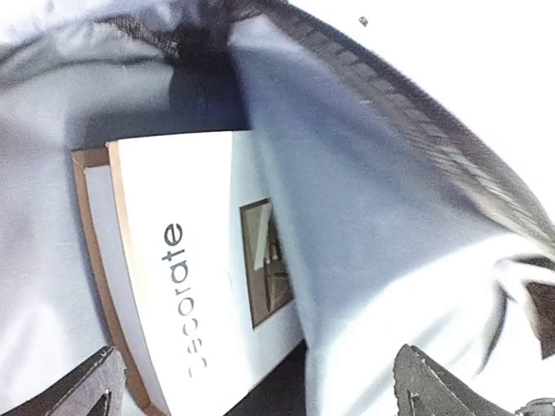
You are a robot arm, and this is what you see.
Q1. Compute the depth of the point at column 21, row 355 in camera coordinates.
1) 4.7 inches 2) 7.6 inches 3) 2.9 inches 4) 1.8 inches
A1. 1)

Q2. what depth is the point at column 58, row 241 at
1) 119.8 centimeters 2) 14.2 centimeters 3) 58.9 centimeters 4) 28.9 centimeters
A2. 2)

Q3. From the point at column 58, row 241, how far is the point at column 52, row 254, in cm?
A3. 0.8 centimeters

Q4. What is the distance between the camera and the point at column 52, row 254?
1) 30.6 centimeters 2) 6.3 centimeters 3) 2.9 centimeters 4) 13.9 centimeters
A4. 4)

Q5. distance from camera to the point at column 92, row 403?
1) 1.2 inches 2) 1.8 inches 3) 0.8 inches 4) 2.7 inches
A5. 4)

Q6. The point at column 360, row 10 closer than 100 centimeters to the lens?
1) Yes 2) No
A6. 1)

